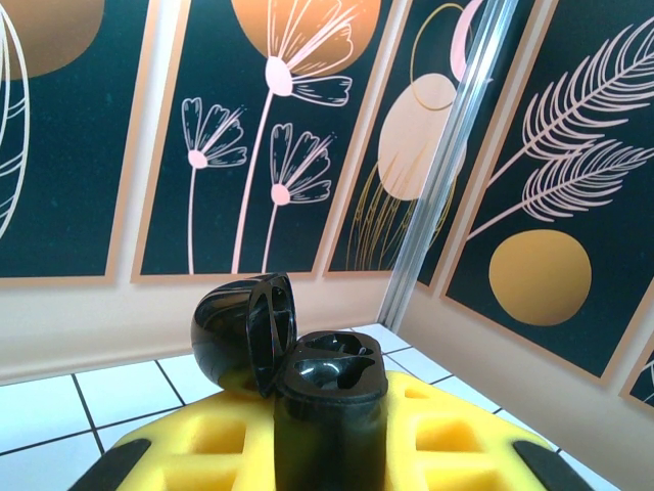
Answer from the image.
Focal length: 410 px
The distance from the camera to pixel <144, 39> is 43.4 cm.
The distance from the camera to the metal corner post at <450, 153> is 84.8 cm.
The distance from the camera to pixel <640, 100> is 63.5 cm.
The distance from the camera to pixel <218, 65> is 49.5 cm.
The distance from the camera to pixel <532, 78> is 75.0 cm.
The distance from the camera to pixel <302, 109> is 60.1 cm.
